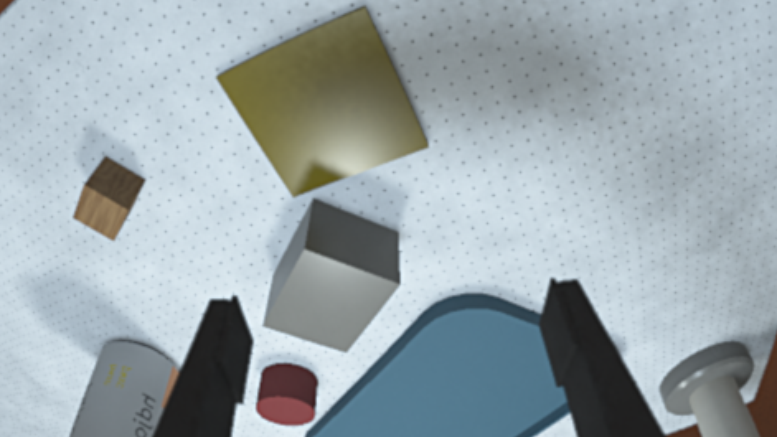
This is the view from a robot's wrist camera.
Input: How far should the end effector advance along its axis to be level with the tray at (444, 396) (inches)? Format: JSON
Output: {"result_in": 4.7}
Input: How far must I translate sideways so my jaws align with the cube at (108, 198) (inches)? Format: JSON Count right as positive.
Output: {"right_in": -5.3}
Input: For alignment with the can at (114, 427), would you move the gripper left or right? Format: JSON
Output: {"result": "left"}
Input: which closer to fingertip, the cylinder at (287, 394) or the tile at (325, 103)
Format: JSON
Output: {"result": "tile"}
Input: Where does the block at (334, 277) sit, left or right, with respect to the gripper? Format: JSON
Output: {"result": "left"}
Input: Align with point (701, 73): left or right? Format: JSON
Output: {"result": "right"}
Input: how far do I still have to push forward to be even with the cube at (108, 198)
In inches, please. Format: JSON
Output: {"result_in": 3.9}
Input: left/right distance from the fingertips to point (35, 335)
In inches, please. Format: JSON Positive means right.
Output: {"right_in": -11.2}
